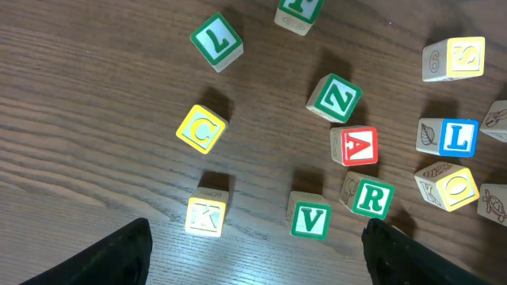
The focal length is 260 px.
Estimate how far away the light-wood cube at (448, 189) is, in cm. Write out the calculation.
Physical span ≈ 4.2 cm
Edges: (436, 162), (457, 208)
Apparent span = √((457 − 436)² + (208 − 162)²) = 51 px
Depth = focal length × physical span ÷ apparent span = 260 × 4.2 ÷ 51 = 21.4 cm
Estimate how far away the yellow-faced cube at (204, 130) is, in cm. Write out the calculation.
Physical span ≈ 3.1 cm
Edges: (185, 117), (218, 139)
Apparent span = √((218 − 185)² + (139 − 117)²) = 40 px
Depth = focal length × physical span ÷ apparent span = 260 × 3.1 ÷ 40 = 20.1 cm
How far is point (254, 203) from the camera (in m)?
0.24
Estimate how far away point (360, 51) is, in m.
0.23
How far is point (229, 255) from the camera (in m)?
0.24
